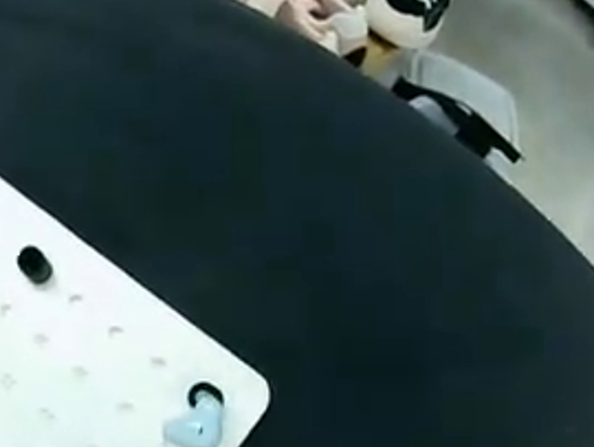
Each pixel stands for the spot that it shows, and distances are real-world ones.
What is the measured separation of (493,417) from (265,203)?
0.469 ft

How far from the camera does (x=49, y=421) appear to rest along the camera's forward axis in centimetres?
13.4

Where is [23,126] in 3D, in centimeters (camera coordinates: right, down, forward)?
(-12.5, -5.2, 19.0)

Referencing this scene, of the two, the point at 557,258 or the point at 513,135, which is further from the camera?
the point at 513,135

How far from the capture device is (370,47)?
0.631m

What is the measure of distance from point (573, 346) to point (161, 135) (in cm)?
23.9

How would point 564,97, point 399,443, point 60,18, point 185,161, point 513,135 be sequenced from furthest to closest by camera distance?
point 564,97 > point 513,135 > point 60,18 > point 185,161 > point 399,443

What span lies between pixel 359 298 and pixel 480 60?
1698 millimetres

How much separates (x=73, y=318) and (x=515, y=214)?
9.00 inches

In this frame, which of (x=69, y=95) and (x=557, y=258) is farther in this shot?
(x=557, y=258)

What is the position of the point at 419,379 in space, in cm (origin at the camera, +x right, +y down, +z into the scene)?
(5.4, 6.4, 18.6)

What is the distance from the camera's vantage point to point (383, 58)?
64.6cm

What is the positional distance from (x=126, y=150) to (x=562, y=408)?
0.249m

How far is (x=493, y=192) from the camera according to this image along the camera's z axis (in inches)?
9.64

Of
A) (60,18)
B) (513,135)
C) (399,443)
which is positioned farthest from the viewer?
(513,135)

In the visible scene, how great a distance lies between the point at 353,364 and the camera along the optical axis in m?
0.181

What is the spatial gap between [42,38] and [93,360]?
18.3 centimetres

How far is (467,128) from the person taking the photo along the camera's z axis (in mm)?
1018

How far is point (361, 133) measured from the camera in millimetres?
235

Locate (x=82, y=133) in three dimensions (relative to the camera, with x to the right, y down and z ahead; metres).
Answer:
(-0.096, -0.045, 0.195)

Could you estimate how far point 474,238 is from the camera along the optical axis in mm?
226

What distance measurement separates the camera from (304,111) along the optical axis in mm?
231

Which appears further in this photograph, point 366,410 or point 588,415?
point 588,415
